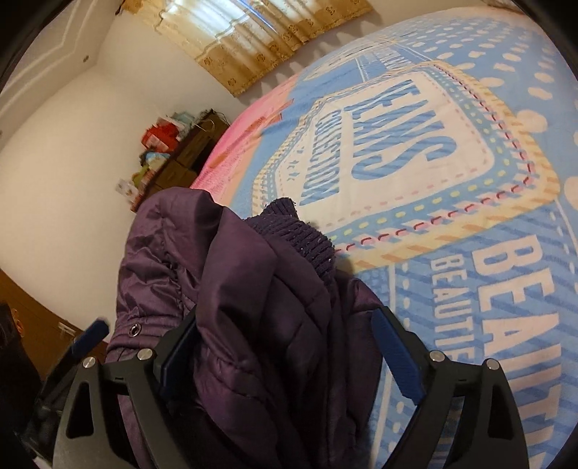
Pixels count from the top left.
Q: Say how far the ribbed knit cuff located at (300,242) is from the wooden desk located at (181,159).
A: 1.830m
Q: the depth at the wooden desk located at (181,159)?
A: 1.555m
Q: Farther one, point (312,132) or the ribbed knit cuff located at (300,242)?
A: Point (312,132)
